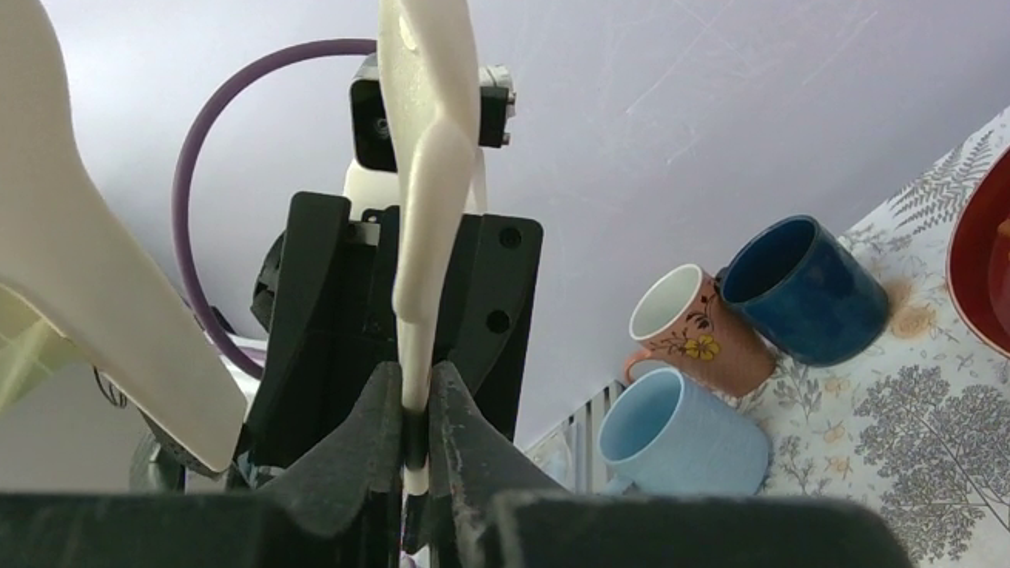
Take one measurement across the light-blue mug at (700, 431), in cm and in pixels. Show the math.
True size ≈ 11.9 cm
Endpoints: (600, 431), (762, 431)
Size in pixels = 762 − 600 = 162 px
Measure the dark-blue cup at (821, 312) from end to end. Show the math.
True size ≈ 11.4 cm
Endpoints: (751, 242), (860, 351)
Size in pixels = √((860 − 751)² + (351 − 242)²) = 154 px
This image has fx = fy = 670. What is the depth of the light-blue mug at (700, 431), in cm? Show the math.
Depth = focal length × true size / size in pixels = 670 × 11.9 / 162 = 49.2 cm
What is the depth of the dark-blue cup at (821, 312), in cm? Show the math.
Depth = focal length × true size / size in pixels = 670 × 11.4 / 154 = 49.6 cm
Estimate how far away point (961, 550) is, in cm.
34.0
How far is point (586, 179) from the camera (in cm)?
68.5
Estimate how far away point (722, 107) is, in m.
0.626
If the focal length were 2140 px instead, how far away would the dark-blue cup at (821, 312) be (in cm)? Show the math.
Depth = focal length × true size / size in pixels = 2140 × 11.4 / 154 = 158.4 cm
